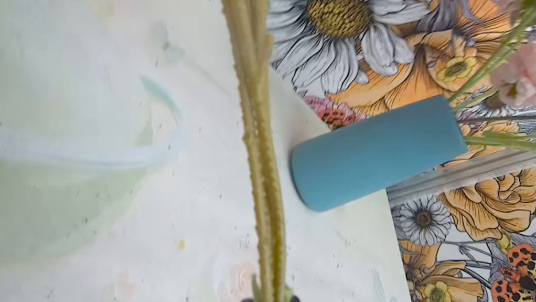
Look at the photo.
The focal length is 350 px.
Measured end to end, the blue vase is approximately 0.215 meters.
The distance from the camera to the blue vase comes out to 0.443 meters.
